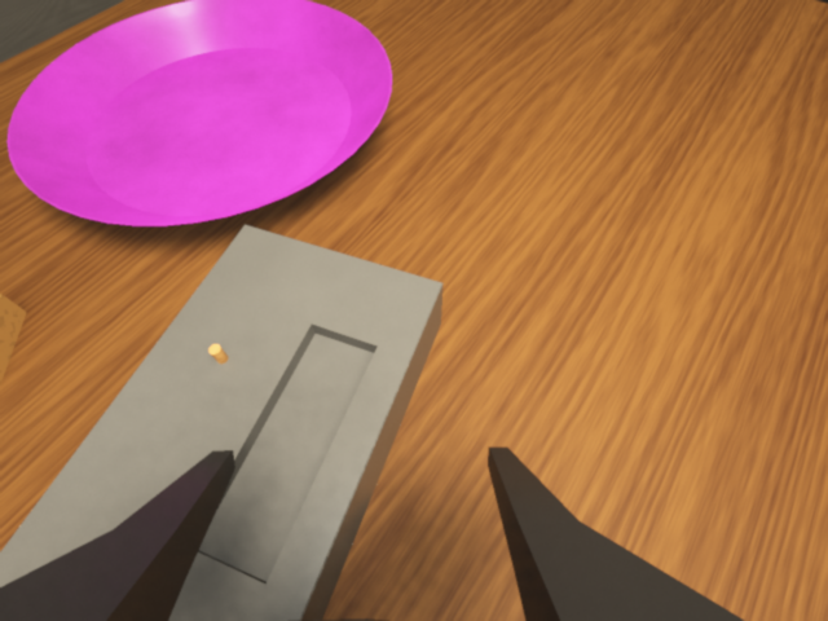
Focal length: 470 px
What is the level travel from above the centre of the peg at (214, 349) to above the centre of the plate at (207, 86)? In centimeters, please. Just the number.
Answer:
20.2
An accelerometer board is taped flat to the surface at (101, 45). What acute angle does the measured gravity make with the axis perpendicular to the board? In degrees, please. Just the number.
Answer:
42
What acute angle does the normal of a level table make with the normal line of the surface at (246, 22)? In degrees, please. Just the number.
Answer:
40
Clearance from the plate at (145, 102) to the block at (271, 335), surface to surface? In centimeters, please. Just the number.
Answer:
1.3
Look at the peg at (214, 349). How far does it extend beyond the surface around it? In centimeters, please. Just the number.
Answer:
0.9
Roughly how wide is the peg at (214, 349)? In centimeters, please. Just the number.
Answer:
0.5
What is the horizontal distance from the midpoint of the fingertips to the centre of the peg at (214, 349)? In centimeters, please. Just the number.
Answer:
8.3
